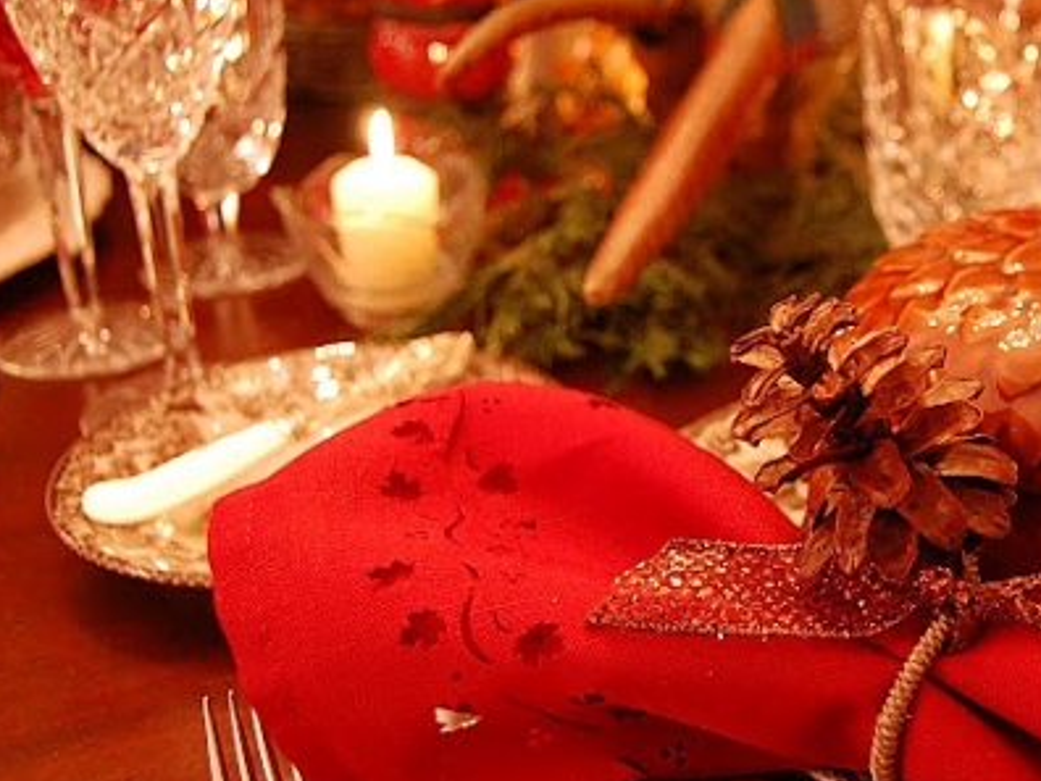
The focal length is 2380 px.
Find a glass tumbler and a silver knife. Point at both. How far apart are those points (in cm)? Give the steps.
Glass tumbler: pixel (963, 61), depth ~ 80.6 cm
Silver knife: pixel (274, 435), depth ~ 67.8 cm
Difference across the image ~ 23.5 cm
Depth difference = 80.6 - 67.8 = 12.8 cm
Straight-line distance = sqrt(difference across the image**2 + depth difference**2) = sqrt(23.5**2 + 12.8**2) = 26.8 cm
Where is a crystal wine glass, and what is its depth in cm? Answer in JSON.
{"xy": [122, 11], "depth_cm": 74.3}
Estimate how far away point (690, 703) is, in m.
0.53
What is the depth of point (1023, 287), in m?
0.56
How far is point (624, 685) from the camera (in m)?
0.54
